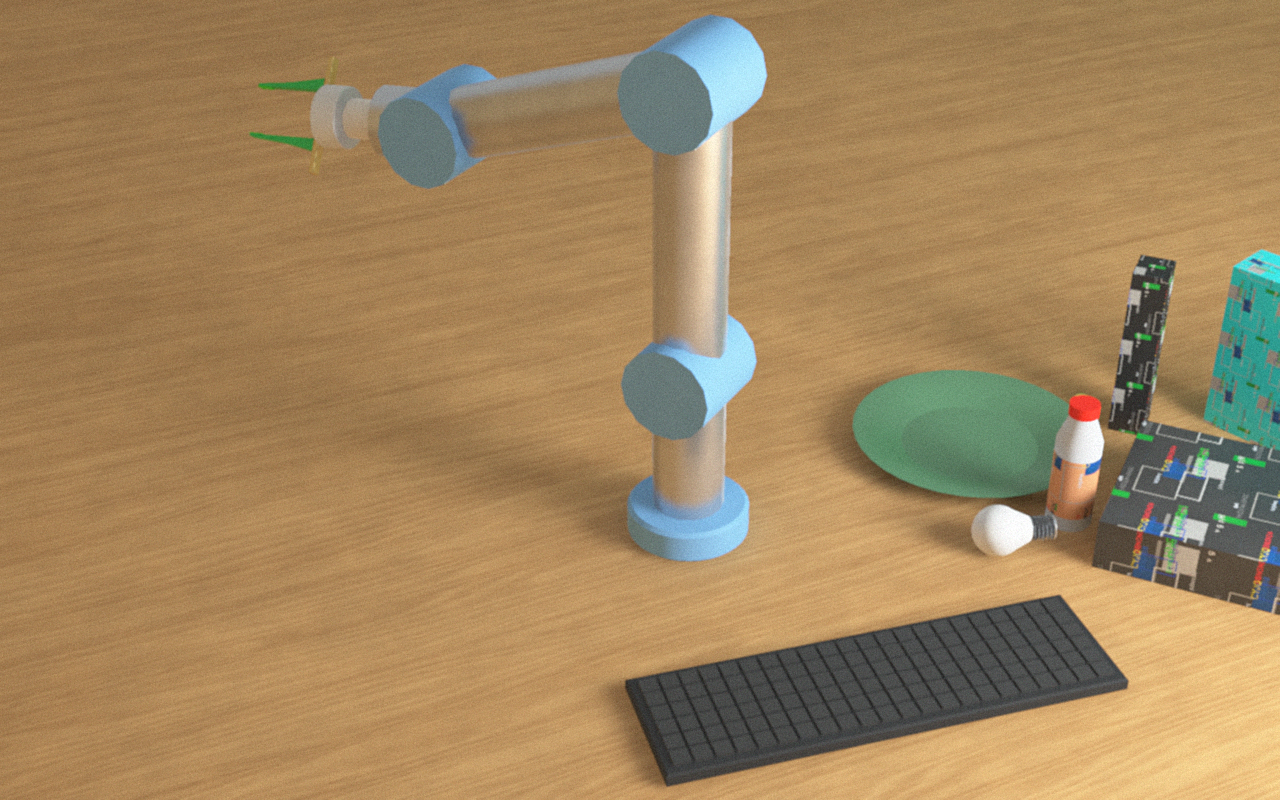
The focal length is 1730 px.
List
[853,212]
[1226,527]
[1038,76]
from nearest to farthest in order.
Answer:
[1226,527] < [853,212] < [1038,76]

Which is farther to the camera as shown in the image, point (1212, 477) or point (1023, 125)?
point (1023, 125)

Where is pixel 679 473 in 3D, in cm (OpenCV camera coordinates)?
(3.9, 7.2, 170.2)

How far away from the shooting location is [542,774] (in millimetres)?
1478

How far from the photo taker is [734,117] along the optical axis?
152.8cm

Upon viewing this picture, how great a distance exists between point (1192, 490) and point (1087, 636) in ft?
0.738

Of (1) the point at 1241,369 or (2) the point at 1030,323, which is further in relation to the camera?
(2) the point at 1030,323

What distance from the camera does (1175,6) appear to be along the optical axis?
122.86 inches

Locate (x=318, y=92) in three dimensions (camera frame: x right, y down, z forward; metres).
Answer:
(-0.326, -0.312, 1.756)

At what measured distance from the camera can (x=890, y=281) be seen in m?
2.233

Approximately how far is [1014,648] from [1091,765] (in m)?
0.144

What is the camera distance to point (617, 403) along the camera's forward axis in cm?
198.6

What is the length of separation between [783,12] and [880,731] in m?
1.887

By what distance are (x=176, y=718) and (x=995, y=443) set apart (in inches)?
35.88

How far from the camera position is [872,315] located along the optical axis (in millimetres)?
2157

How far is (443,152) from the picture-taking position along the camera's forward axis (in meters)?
1.682

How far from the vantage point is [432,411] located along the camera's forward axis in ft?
6.477

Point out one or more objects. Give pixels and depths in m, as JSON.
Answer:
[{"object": "plate", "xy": [962, 432], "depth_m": 1.921}, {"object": "bulb", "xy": [1009, 529], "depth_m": 1.704}]
